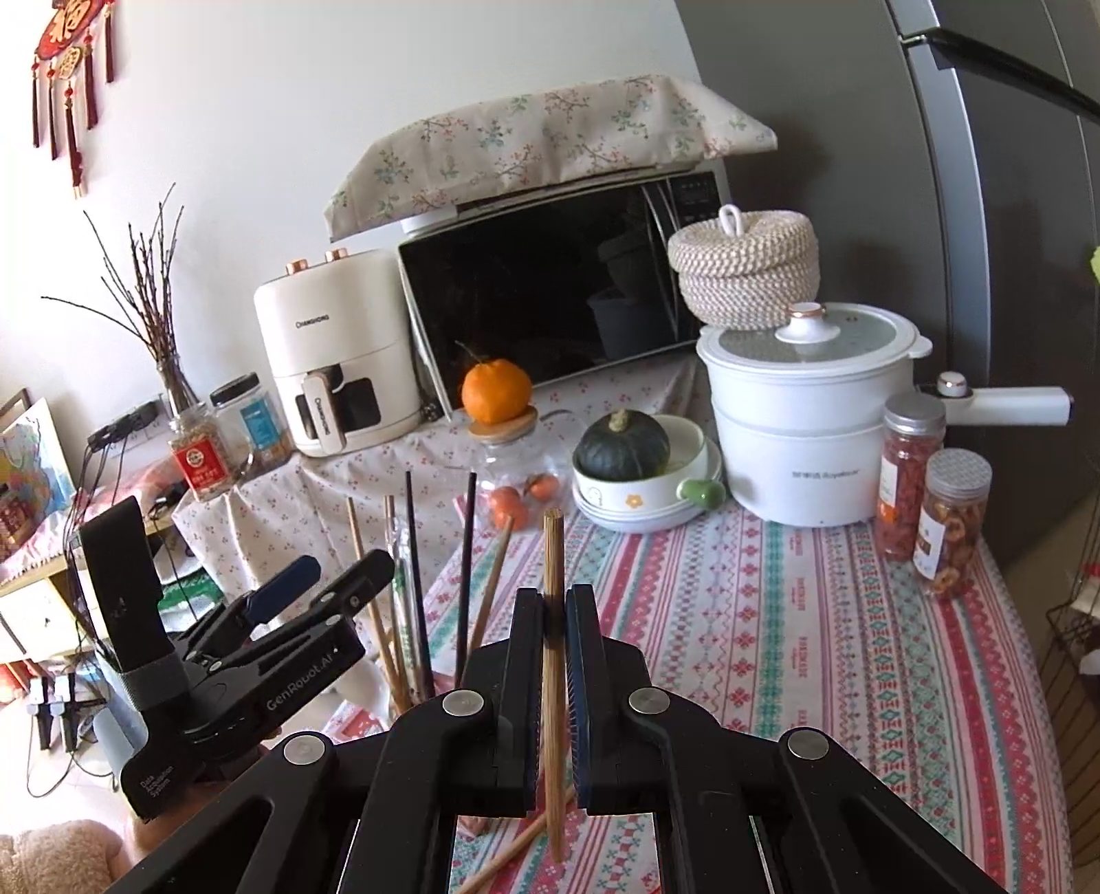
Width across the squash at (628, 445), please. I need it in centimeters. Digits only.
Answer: 10
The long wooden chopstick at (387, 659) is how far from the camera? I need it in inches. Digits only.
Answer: 12
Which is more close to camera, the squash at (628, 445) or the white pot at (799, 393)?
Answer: white pot
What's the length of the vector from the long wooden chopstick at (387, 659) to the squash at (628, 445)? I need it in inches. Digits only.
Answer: 13
